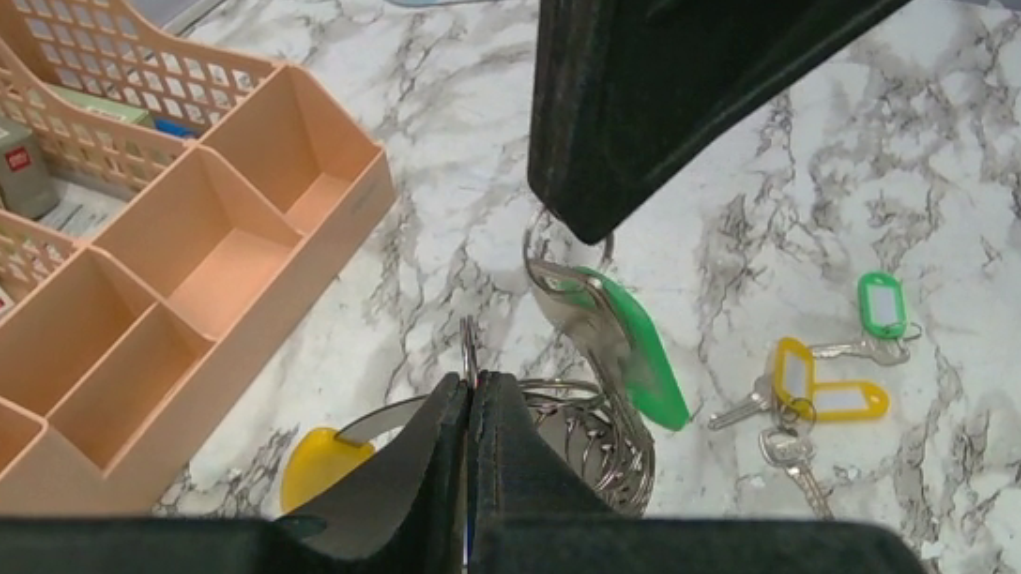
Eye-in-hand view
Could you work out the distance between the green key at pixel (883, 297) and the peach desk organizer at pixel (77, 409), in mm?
Around 418 mm, point to point.
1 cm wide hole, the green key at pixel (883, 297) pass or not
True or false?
false
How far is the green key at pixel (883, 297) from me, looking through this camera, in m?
0.411 m.
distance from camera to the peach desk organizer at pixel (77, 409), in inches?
Somewhere near 13.2 in.
